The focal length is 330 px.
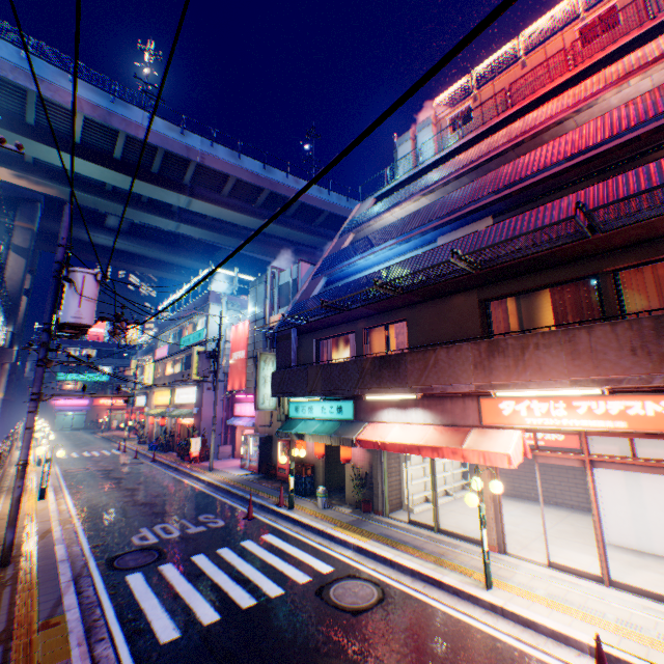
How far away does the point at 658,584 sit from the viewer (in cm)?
721

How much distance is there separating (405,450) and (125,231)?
152ft

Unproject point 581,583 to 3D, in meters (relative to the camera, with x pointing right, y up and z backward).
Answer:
(5.46, -5.51, -7.27)

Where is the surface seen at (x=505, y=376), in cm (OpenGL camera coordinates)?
(406, -103, -777)

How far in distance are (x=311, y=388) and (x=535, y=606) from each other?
8.83 meters

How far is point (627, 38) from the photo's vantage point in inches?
477

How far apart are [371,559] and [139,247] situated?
47.2 metres

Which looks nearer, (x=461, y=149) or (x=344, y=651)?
(x=344, y=651)

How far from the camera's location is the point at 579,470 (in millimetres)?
12305

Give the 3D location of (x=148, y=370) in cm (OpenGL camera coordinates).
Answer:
(-1986, -422, -3600)

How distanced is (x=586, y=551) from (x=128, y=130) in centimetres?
3555

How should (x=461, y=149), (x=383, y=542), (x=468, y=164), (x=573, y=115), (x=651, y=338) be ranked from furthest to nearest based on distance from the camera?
(x=461, y=149)
(x=468, y=164)
(x=573, y=115)
(x=383, y=542)
(x=651, y=338)

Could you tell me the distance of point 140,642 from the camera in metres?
5.84

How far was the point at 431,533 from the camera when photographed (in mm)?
10102

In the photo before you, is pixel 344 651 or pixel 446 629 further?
pixel 446 629

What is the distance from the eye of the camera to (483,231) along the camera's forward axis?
9695 millimetres

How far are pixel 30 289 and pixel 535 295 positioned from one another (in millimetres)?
57272

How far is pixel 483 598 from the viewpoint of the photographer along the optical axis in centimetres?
675

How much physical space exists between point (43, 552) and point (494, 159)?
1973 centimetres

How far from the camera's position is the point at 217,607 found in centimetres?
685

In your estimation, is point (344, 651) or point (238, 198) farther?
point (238, 198)

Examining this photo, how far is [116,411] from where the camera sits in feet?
208

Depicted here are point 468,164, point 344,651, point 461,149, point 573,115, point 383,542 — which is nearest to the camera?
point 344,651
